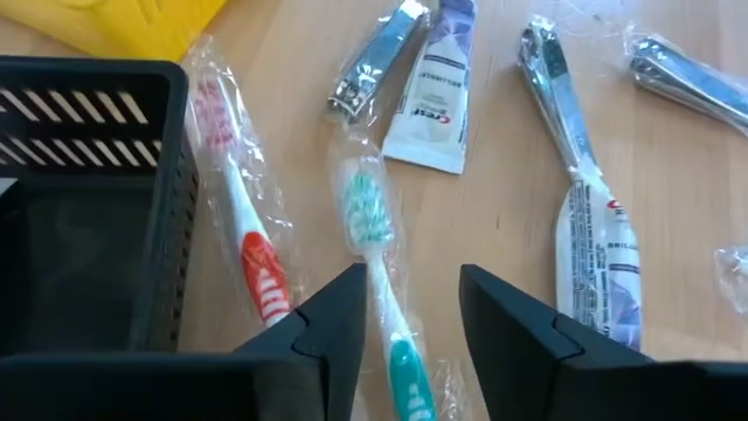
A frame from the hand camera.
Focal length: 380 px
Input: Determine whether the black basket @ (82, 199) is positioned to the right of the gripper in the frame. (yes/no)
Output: No.
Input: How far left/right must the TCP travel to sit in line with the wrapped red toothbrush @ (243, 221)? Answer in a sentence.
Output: With respect to the gripper tips, the lateral displacement of the wrapped red toothbrush @ (243, 221) is 2.4in left.
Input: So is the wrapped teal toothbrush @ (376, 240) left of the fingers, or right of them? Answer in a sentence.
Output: Relative to the end effector, the wrapped teal toothbrush @ (376, 240) falls on the left.
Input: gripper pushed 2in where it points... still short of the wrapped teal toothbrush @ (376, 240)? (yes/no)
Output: No.
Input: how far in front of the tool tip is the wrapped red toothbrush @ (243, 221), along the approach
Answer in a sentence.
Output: The forward distance from the fingertips along the approach axis to the wrapped red toothbrush @ (243, 221) is 1.6in.
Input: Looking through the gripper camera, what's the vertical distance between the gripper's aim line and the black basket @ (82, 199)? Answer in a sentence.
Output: In the gripper frame, the vertical correction needed to align with the black basket @ (82, 199) is 0.4in up.
